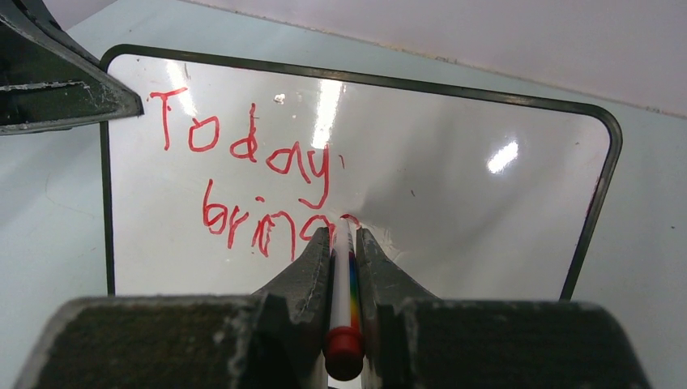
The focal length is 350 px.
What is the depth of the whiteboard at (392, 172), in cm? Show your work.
Real size ≈ 30.0 cm
Edge pixels: (104, 169), (610, 175)
Size in the image = √((610 - 104)² + (175 - 169)²) = 506 px
Distance = focal length × real size / size in the image = 350 × 30.0 / 506 = 20.8 cm
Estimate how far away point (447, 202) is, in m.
0.20
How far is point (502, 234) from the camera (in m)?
0.20
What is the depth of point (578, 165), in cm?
18.1
